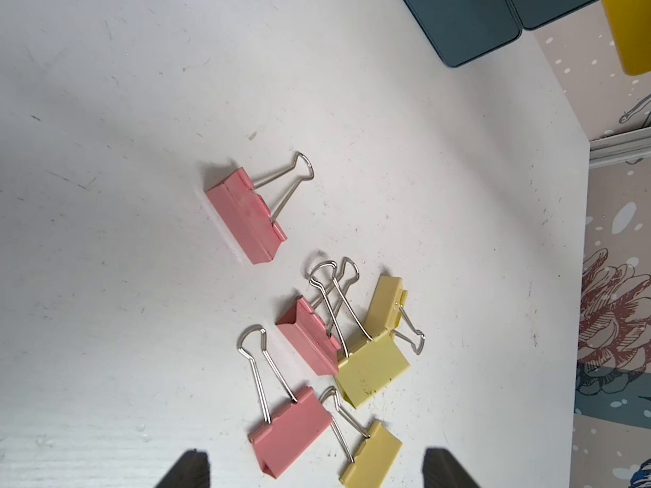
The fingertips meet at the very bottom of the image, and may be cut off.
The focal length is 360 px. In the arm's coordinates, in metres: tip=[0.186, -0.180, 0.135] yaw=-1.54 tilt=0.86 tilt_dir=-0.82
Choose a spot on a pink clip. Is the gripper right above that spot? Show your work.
Pink clip: at (240, 205)
Spot straight below the gripper: (161, 372)
Error right in the picture: about 0.037 m
Error up in the picture: about 0.086 m
Picture right, in the arm's axes = (cos(yaw), sin(yaw)) = (cos(-1.54), sin(-1.54)) = (0.031, -1.000)
Picture up, in the arm's axes = (-sin(yaw), cos(yaw)) = (1.000, 0.031)
Move = error right * picture right + error up * picture up = 0.037 * (0.031, -1.000) + 0.086 * (1.000, 0.031) = (0.087, -0.034) m
Goal = tip + move = (0.186, -0.180) + (0.087, -0.034) = (0.273, -0.214) m
Distance to move = sqrt(0.087^2 + (-0.034)^2) = 0.093 m
Lined up (within 0.02 m)? 0.093 >= 0.02, so no
